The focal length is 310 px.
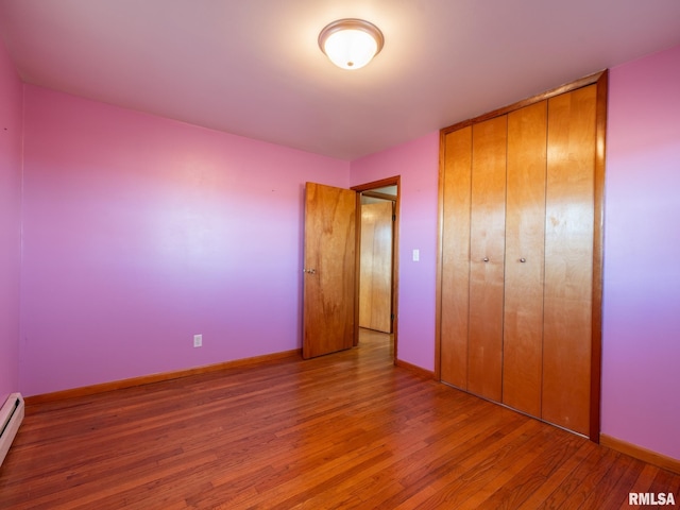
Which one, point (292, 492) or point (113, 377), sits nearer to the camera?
point (292, 492)

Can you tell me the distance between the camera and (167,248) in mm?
2871

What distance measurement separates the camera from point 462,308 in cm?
279

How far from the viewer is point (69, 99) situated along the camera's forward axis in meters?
2.45

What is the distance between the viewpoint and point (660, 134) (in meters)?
1.80

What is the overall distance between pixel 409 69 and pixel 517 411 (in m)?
2.62

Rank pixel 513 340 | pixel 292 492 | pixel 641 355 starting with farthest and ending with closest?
pixel 513 340 → pixel 641 355 → pixel 292 492

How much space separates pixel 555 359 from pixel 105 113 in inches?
158

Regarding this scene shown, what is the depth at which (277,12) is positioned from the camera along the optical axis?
5.15 ft

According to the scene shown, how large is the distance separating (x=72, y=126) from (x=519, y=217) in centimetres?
359

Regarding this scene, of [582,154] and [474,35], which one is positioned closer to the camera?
[474,35]

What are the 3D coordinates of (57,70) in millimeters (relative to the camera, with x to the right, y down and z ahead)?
(-1935, -1264, 2123)

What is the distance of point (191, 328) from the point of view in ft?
9.88

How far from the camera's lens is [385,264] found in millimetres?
4836

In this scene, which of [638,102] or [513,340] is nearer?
[638,102]

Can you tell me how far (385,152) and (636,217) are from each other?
7.82 feet

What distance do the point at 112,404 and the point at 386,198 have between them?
4.05 metres

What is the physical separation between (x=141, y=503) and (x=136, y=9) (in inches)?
94.8

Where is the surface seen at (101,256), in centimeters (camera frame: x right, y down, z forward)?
(-199, 1, 258)

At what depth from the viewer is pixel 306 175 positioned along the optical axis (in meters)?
3.79

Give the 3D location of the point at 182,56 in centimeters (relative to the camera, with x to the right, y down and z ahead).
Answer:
(-99, -124, 194)

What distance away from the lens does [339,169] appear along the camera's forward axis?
411 centimetres

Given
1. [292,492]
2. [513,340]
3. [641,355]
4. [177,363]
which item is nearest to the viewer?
[292,492]
